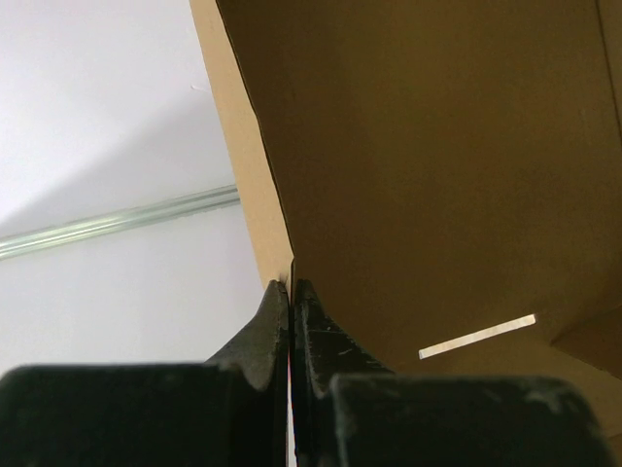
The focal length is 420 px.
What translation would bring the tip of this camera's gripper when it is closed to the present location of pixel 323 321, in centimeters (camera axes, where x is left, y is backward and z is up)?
(-0.8, 4.9, -0.2)

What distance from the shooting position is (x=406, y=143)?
0.197m

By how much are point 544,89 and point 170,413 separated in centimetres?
22.5

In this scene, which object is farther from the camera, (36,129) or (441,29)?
(36,129)

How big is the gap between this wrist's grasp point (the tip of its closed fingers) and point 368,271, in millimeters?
61

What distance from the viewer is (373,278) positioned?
0.201m

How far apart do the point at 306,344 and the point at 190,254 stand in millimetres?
760

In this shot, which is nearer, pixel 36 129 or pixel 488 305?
pixel 488 305

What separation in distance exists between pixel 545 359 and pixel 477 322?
0.132 feet

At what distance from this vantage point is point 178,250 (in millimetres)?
815

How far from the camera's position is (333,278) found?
198 mm

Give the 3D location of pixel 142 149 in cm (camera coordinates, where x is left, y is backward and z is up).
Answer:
(30.6, -74.9, 15.2)

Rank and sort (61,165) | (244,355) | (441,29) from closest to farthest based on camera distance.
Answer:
(244,355) → (441,29) → (61,165)

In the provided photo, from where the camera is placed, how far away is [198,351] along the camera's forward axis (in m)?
0.705

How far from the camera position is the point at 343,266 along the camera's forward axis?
0.198 m

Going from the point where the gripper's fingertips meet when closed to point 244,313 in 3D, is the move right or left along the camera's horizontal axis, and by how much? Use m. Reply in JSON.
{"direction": "left", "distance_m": 0.113}

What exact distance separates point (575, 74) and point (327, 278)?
0.153 meters

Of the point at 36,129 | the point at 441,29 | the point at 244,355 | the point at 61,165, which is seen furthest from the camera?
the point at 61,165

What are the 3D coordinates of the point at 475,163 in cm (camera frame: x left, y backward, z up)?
(-7.8, -20.2, 3.3)

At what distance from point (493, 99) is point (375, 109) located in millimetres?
57

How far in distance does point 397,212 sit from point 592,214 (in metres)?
0.097

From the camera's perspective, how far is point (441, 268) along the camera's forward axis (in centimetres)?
20.5

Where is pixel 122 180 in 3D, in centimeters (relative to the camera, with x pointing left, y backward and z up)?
(36.2, -79.3, 10.2)

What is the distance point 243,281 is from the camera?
0.769 meters

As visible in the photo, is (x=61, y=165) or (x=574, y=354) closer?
(x=574, y=354)

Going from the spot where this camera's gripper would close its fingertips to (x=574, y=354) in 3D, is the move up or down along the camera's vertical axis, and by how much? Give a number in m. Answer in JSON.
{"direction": "down", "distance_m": 0.037}

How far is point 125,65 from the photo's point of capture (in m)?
0.618
